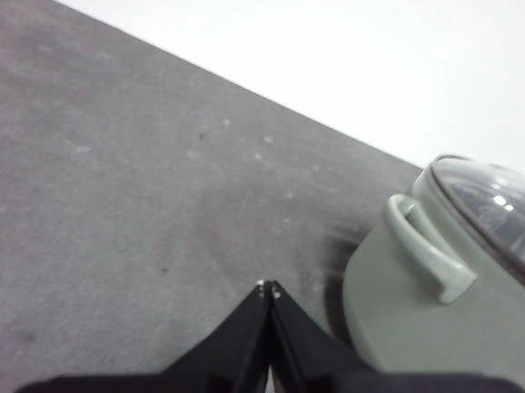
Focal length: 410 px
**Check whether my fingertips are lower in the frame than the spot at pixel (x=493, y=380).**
No

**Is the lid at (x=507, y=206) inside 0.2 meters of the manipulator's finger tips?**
No

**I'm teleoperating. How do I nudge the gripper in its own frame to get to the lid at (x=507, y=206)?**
Right by 0.215 meters, down by 0.054 meters and forward by 0.236 meters

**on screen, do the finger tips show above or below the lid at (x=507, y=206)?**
Below

